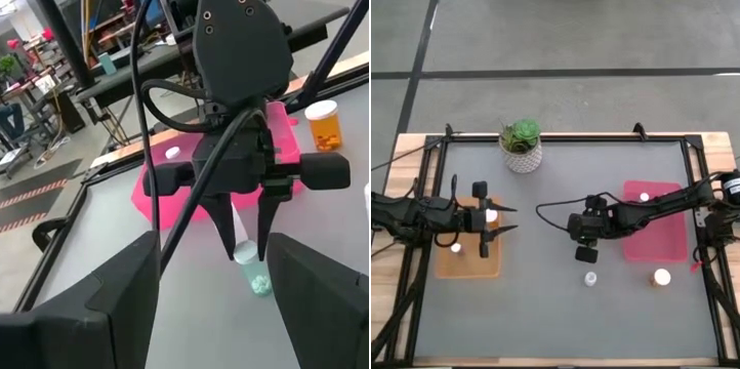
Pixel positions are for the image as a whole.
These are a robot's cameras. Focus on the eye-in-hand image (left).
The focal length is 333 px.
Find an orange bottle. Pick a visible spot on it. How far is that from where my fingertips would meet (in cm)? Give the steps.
Where the fingertips would meet: pixel (216, 245), depth ≈ 11.0 cm
Orange bottle: pixel (325, 125), depth ≈ 48.1 cm
Forward = object depth − fingertip depth = 48.1 − 11.0 = 37.1 cm
Right of the fingertips ≈ 19.4 cm
Down from the fingertips ≈ -10.9 cm
Straight-line distance = √(forward² + right² + down²) = √(37.1² + 19.4² + (-10.9)²) = 43.3 cm
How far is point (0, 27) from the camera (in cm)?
443.7
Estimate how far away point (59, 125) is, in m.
4.406
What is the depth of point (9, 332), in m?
0.035
